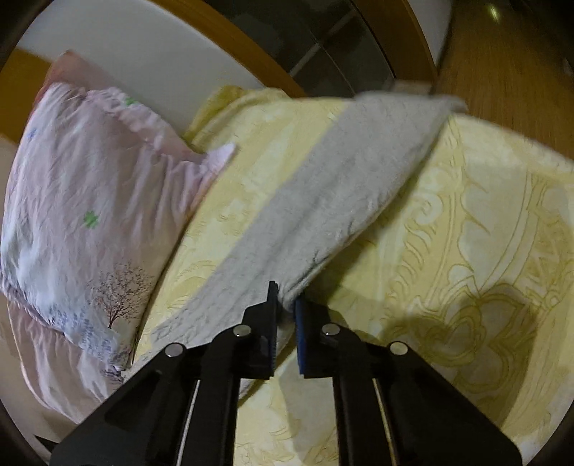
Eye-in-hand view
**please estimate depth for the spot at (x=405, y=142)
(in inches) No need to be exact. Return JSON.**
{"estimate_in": 4}

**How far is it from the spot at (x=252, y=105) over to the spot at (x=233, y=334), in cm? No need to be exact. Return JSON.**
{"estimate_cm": 28}

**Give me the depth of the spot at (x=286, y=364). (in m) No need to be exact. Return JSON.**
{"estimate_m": 0.10}

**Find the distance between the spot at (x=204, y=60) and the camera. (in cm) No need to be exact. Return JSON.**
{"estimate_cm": 30}

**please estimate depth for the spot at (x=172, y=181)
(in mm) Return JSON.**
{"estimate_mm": 257}

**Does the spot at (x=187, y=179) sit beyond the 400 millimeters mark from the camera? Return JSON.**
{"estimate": false}

